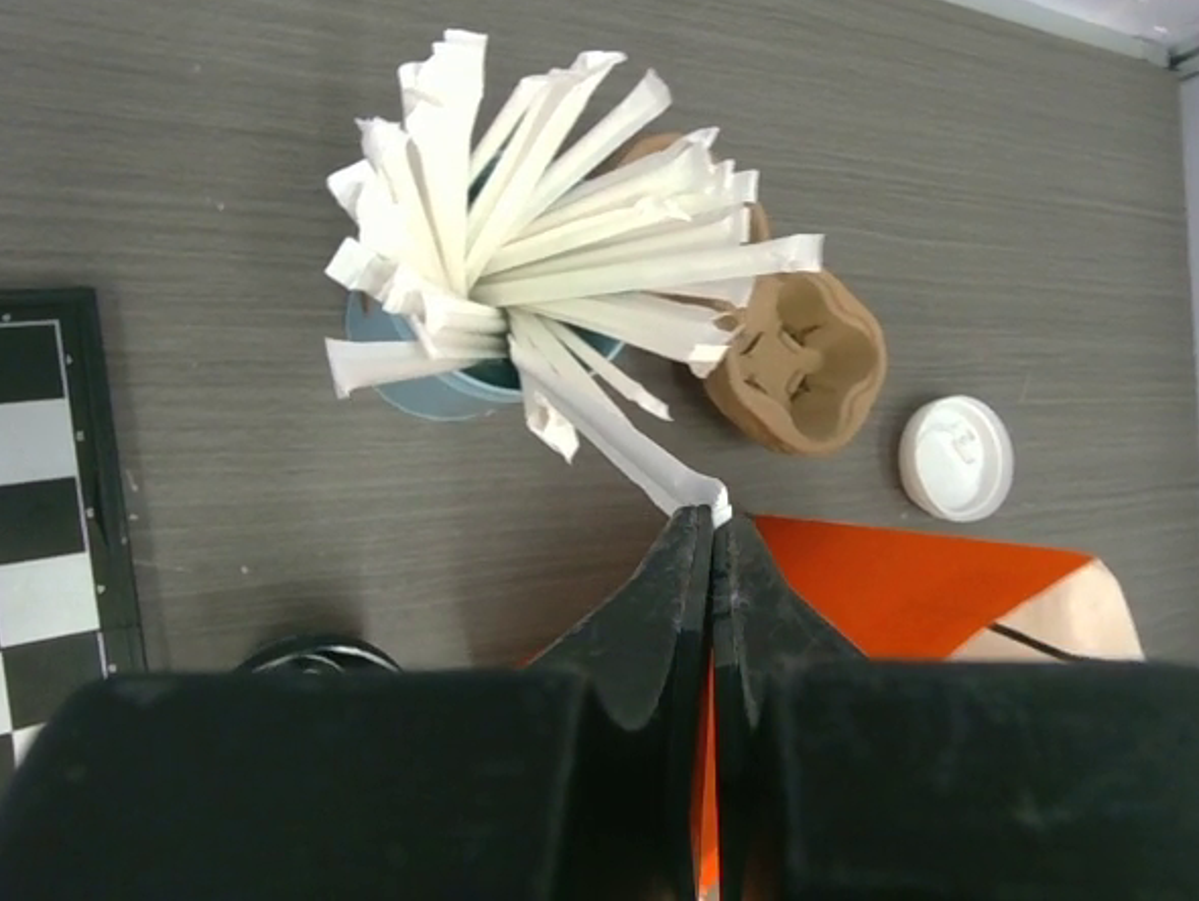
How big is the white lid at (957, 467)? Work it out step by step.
True size ≈ 9.1 cm
Opposite edges: (957, 397), (957, 519)
Apparent size = 519 - 397 = 122 px
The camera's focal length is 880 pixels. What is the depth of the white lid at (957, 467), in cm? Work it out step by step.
Depth = focal length · true size / apparent size = 880 · 9.1 / 122 = 65.6 cm
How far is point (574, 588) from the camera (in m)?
0.53
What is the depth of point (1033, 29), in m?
0.76
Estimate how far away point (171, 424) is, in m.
0.43
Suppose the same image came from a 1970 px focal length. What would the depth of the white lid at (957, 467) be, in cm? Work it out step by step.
Depth = focal length · true size / apparent size = 1970 · 9.1 / 122 = 146.9 cm
